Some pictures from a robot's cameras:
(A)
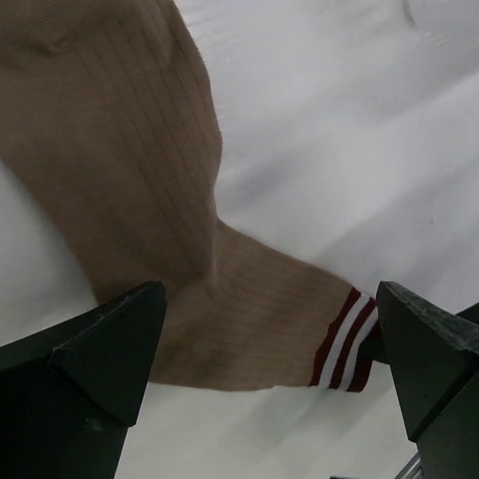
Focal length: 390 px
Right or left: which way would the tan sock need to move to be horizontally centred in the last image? right
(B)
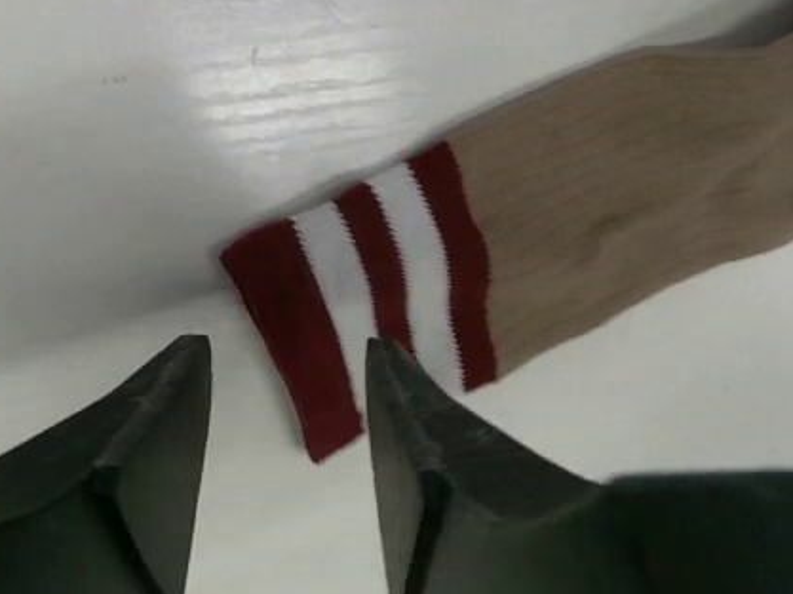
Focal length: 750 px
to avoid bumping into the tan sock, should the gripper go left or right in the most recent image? left
